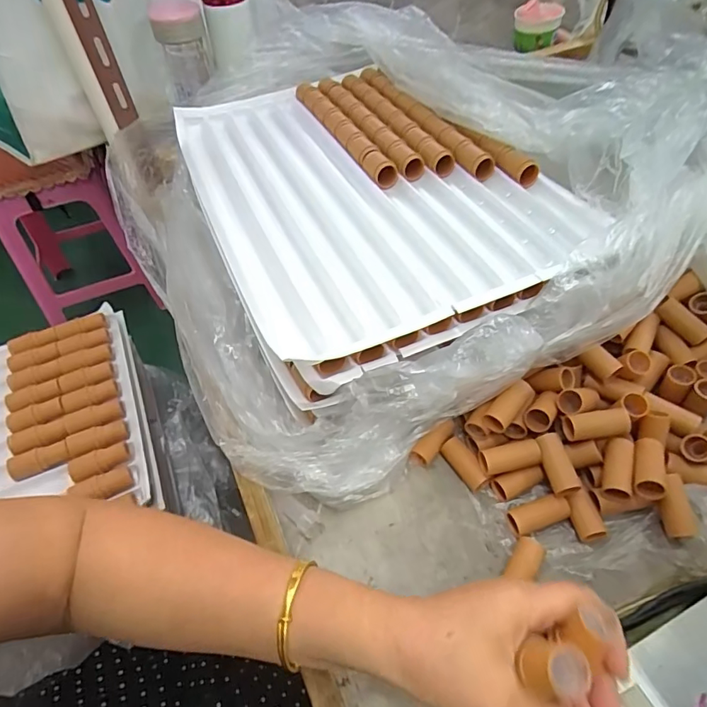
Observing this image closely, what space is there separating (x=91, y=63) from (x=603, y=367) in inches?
26.93

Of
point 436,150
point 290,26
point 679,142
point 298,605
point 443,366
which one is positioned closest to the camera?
point 298,605

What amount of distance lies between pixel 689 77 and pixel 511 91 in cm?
15.9

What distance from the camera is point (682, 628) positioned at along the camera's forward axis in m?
0.301

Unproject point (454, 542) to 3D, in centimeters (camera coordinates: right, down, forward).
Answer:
(8.1, 15.0, 38.9)

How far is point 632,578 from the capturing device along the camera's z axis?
0.362 meters

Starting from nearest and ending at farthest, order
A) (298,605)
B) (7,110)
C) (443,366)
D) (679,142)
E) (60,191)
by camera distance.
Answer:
(298,605) < (443,366) < (679,142) < (7,110) < (60,191)

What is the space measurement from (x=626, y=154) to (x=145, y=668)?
0.577 metres

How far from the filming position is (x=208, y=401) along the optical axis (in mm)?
429

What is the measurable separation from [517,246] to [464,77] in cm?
22.7

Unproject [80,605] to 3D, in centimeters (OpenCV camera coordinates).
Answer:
(-15.9, 14.7, 28.5)

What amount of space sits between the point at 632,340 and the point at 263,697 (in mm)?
446

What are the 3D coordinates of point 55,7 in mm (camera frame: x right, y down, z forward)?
(-345, -402, 566)

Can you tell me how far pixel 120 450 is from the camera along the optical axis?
20.30 inches

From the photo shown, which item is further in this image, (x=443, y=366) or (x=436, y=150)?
(x=436, y=150)

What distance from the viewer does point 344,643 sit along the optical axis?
0.847 feet

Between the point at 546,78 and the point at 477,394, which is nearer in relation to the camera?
the point at 477,394

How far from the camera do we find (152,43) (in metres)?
0.635

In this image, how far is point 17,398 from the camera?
554mm

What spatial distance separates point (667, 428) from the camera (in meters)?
0.395

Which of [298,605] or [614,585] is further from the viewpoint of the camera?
[614,585]

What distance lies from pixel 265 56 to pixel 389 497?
1.843ft

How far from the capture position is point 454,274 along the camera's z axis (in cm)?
40.7
